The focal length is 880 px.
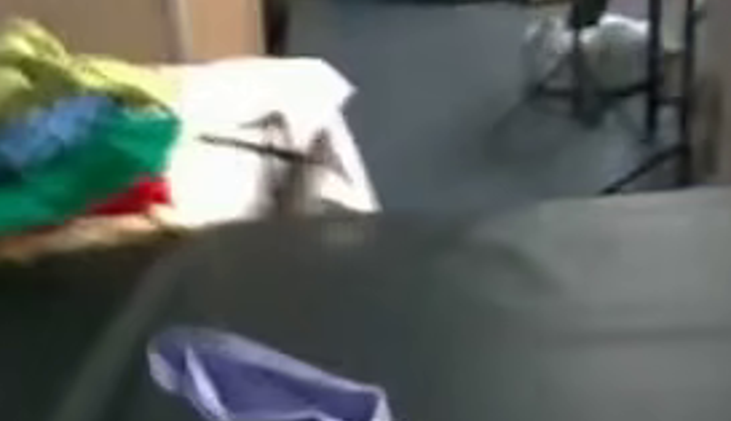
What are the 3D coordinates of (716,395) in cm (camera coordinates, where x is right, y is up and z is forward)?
(16.7, -8.8, 41.2)

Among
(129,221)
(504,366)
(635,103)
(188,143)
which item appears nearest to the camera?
(504,366)

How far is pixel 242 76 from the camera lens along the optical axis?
113.1cm

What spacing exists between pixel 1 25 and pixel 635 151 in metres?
2.12

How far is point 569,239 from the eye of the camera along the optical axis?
1.915ft

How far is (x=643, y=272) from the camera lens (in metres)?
0.53

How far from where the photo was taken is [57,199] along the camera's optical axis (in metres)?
0.66

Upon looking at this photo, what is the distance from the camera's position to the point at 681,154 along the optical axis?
247.2cm

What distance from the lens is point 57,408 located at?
45.9cm

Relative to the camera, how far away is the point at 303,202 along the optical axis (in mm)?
1237

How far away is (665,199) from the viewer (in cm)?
62.8

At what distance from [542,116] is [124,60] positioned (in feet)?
6.45

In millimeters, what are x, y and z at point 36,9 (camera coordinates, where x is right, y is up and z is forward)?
(-806, 487, 2199)

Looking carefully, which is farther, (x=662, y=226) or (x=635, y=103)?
(x=635, y=103)

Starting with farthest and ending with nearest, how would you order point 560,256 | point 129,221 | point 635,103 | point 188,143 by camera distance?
point 635,103 → point 188,143 → point 129,221 → point 560,256

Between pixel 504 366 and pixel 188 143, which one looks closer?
pixel 504 366

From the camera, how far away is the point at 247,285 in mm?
574

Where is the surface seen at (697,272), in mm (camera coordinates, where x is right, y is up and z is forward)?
(200, -37, 527)

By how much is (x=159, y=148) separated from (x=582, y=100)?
3137 millimetres

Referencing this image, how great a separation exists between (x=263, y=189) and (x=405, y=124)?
2.99 m

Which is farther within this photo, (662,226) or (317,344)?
(662,226)

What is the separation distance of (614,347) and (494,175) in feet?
8.73

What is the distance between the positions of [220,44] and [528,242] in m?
1.95
